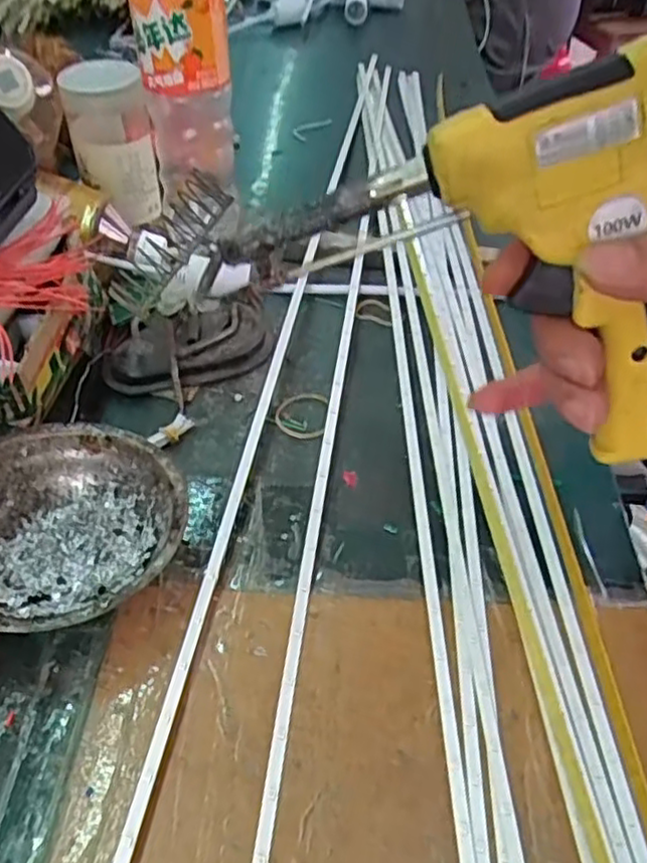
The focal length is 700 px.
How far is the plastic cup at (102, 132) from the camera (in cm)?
52.6
